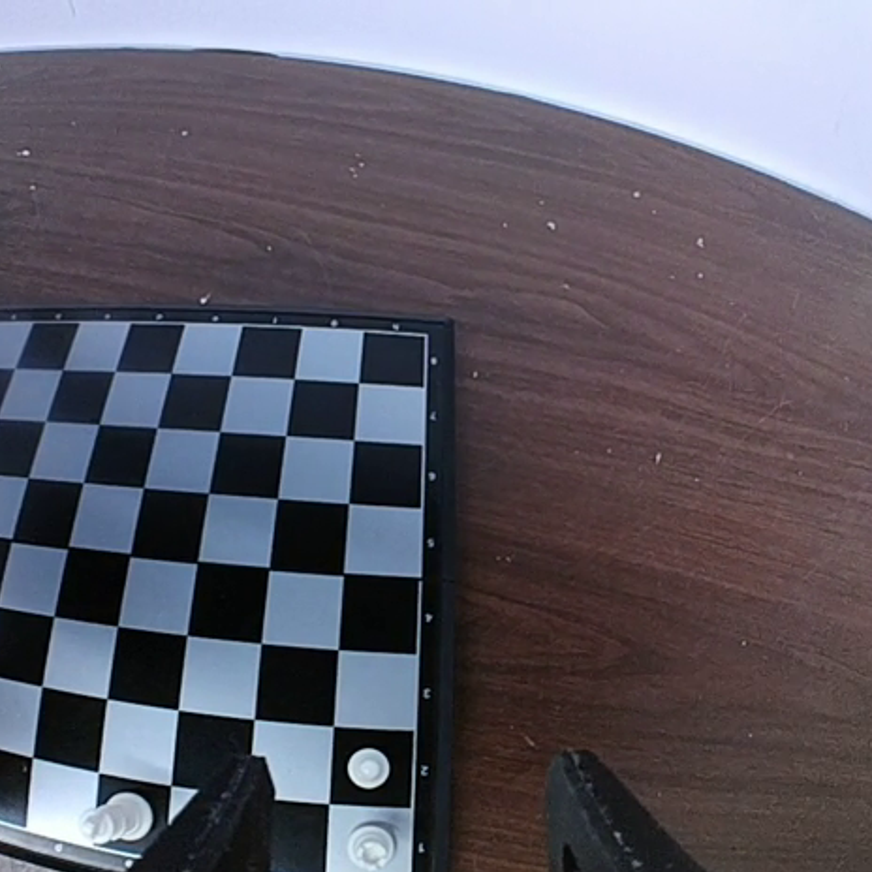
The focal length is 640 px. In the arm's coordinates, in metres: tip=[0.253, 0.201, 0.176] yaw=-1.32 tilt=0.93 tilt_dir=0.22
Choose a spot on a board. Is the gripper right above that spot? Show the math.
Board: at (175, 549)
Going straight down, the gripper lands at: (393, 779)
Gap right in the picture ≈ -0.094 m
Gap up in the picture ≈ 0.092 m
Picture right, in the arm's axes = (cos(yaw), sin(yaw)) = (cos(-1.32), sin(-1.32)) = (0.248, -0.969)
Picture up, in the arm's axes = (-sin(yaw), cos(yaw)) = (0.969, 0.248)
Move = gap right * picture right + gap up * picture up = -0.094 * (0.248, -0.969) + 0.092 * (0.969, 0.248) = (0.066, 0.114) m
New position = tip + move = (0.253, 0.201) + (0.066, 0.114) = (0.319, 0.315) m
Distance to move = sqrt(0.066^2 + 0.114^2) = 0.132 m
Lined up (within 0.02 m)? 0.132 >= 0.02, so no
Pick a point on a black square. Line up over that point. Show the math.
Black square: at (297, 685)
Going straight down, the gripper lands at: (393, 779)
Gap right in the picture ≈ -0.038 m
Gap up in the picture ≈ 0.038 m
Picture right, in the arm's axes = (cos(yaw), sin(yaw)) = (cos(-1.32), sin(-1.32)) = (0.248, -0.969)
Picture up, in the arm's axes = (-sin(yaw), cos(yaw)) = (0.969, 0.248)
Move = gap right * picture right + gap up * picture up = -0.038 * (0.248, -0.969) + 0.038 * (0.969, 0.248) = (0.027, 0.046) m
New position = tip + move = (0.253, 0.201) + (0.027, 0.046) = (0.280, 0.247) m
Distance to move = sqrt(0.027^2 + 0.046^2) = 0.053 m
Already lined up (within 0.02 m)? 0.053 >= 0.02, so no
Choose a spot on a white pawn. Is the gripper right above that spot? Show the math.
White pawn: at (124, 816)
Going straight down, the gripper lands at: (393, 779)
Gap right in the picture ≈ -0.106 m
Gap up in the picture ≈ -0.023 m
Picture right, in the arm's axes = (cos(yaw), sin(yaw)) = (cos(-1.32), sin(-1.32)) = (0.248, -0.969)
Picture up, in the arm's axes = (-sin(yaw), cos(yaw)) = (0.969, 0.248)
Move = gap right * picture right + gap up * picture up = -0.106 * (0.248, -0.969) + (-0.023) * (0.969, 0.248) = (-0.049, 0.097) m
New position = tip + move = (0.253, 0.201) + (-0.049, 0.097) = (0.204, 0.298) m
Distance to move = sqrt((-0.049)^2 + 0.097^2) = 0.109 m
Lined up (within 0.02 m)? 0.109 >= 0.02, so no
